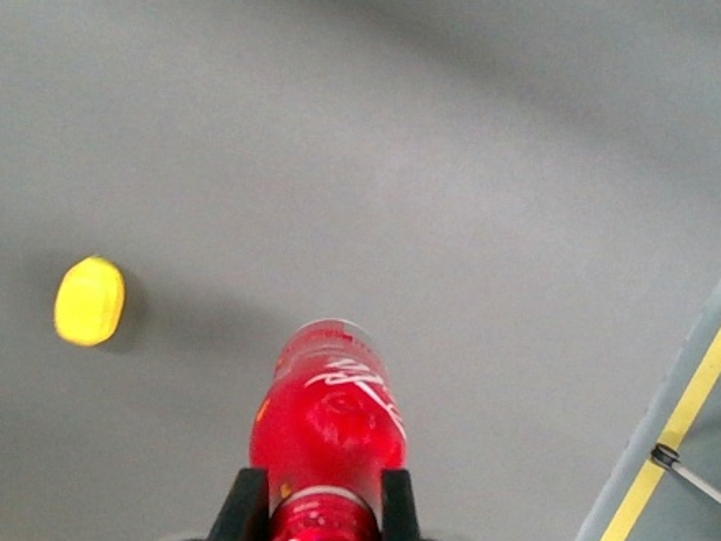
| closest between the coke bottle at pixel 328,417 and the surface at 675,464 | coke bottle at pixel 328,417 |
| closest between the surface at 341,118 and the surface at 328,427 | surface at 328,427 |
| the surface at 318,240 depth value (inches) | 23.2 |
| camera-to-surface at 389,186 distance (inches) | 23.1 |
